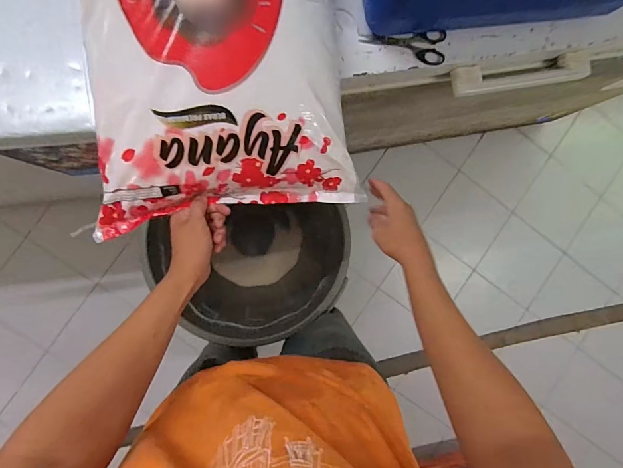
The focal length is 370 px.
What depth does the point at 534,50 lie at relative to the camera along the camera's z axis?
0.688 meters

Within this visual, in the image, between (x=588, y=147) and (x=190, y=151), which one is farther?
(x=588, y=147)

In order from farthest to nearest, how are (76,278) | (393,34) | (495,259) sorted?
(495,259) > (76,278) > (393,34)

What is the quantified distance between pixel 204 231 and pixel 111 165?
0.514 ft

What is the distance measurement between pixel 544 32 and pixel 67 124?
84.5 centimetres

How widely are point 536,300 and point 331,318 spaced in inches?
44.61

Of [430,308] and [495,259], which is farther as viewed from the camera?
[495,259]

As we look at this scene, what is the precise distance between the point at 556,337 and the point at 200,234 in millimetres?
1708

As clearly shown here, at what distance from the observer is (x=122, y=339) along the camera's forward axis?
1.400ft

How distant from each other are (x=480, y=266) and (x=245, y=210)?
3.291 feet

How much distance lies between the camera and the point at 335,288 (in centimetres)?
93.9

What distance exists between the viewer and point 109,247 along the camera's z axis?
53.83 inches

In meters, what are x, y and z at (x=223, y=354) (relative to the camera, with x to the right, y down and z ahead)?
(-0.218, 0.299, 0.922)

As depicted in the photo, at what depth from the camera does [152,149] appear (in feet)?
1.646

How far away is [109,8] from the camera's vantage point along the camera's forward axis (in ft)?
1.561

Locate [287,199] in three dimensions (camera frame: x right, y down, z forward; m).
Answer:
(-0.040, -0.057, 0.610)

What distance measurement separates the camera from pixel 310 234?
55.75 inches

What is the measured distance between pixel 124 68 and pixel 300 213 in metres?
0.965

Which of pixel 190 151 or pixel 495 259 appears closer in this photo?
pixel 190 151

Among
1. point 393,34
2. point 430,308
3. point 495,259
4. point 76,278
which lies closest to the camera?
point 430,308

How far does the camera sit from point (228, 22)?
1.559 ft

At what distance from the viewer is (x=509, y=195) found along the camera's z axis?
157.5 cm

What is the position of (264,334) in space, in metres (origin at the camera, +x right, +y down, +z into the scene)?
(-0.120, 0.254, 0.937)
